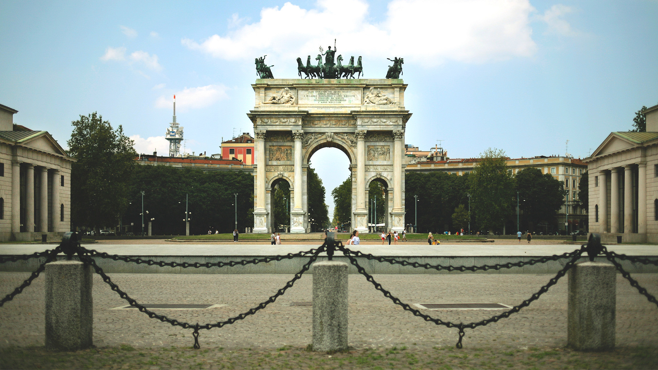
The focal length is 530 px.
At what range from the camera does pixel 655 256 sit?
10672mm

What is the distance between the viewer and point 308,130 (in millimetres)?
59969

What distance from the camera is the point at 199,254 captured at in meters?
22.4

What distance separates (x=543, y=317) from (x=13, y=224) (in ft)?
162

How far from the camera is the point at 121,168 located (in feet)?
205

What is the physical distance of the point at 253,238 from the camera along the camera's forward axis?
48.5 meters

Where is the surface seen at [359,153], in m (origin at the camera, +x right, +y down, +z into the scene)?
(3.41, -3.49, 59.62)

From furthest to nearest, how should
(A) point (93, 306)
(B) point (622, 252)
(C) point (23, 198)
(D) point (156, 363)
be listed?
1. (C) point (23, 198)
2. (B) point (622, 252)
3. (A) point (93, 306)
4. (D) point (156, 363)

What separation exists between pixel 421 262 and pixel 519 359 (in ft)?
39.7

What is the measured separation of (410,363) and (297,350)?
1.58 meters

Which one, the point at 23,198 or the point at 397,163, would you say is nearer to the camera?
the point at 23,198

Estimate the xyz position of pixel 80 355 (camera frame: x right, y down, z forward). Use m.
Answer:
(-3.27, 2.23, 6.95)

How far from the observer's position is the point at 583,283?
693cm

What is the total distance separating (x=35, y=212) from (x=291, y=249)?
124 ft

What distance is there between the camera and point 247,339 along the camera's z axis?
8.00 meters

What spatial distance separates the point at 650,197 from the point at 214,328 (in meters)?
47.3

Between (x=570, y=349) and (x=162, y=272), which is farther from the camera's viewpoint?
(x=162, y=272)

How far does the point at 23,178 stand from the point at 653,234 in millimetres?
57122

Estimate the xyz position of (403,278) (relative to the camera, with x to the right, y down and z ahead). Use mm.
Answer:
(2517, 3128, 17812)

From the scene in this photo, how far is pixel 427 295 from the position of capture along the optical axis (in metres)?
13.1

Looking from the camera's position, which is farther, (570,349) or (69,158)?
(69,158)

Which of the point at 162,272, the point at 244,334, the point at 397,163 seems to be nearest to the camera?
the point at 244,334

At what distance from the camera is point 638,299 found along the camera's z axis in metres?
8.77
